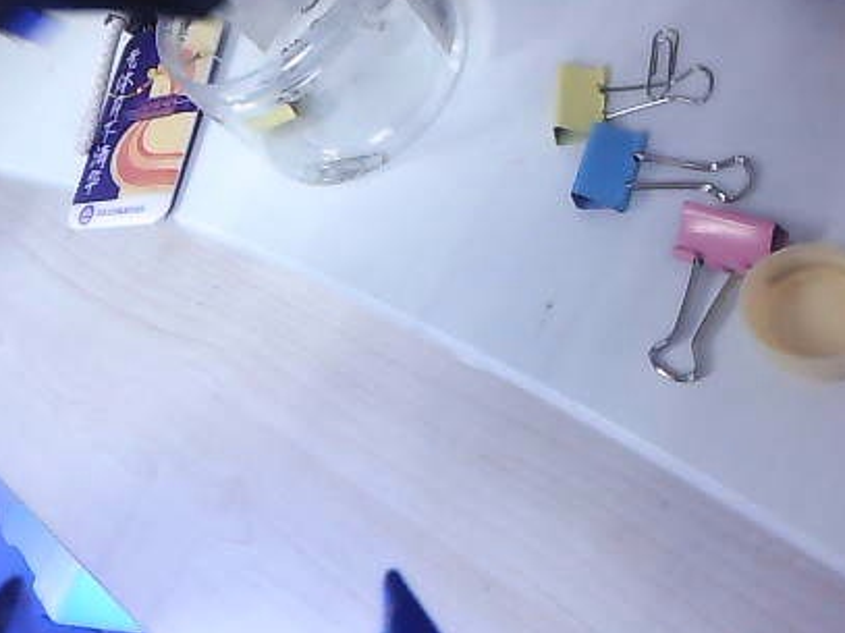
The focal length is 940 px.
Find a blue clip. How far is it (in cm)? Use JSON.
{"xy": [607, 181], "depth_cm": 28.7}
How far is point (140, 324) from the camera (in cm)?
48.8
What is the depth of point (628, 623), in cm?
29.0
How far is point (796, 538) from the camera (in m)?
0.223
